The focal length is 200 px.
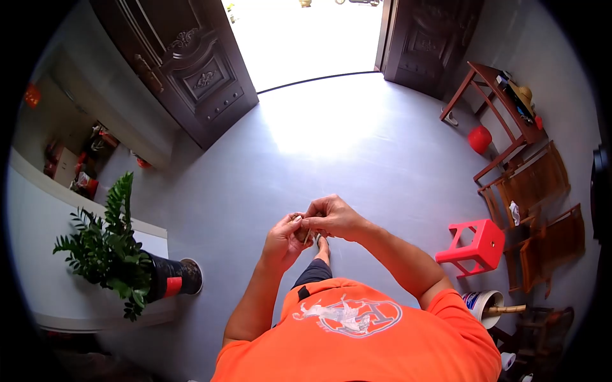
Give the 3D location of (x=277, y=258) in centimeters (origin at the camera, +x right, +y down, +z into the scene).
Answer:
(-6.4, 13.2, 38.8)

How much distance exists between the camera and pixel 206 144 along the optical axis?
1.835 m

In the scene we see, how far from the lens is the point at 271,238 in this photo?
38.7 centimetres

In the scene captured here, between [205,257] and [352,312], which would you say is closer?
[352,312]

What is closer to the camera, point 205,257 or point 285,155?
point 205,257

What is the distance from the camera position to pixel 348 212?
1.229ft

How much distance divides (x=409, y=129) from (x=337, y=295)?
168.3 centimetres

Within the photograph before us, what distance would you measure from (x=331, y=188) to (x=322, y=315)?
4.443ft

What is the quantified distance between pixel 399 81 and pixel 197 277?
289.8 cm

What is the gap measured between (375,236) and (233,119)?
74.62 inches

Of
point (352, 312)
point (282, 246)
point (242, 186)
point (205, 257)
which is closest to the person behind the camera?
point (352, 312)

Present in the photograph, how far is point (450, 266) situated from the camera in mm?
1208

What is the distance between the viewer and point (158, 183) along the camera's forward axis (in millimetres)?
1649

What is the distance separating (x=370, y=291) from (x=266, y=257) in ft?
0.836

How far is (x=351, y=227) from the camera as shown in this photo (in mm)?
363

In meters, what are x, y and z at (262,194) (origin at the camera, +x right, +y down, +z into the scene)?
(-0.383, 0.002, 1.605)

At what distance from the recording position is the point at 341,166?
5.451ft

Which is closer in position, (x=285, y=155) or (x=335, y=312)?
(x=335, y=312)

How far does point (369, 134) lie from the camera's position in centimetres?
162.0

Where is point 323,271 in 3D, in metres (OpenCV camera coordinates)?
(0.066, 0.340, 0.811)

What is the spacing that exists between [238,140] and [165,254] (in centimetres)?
133.8

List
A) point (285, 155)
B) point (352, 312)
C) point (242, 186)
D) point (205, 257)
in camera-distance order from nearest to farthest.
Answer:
point (352, 312), point (205, 257), point (242, 186), point (285, 155)

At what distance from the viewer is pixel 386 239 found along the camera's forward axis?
367 millimetres
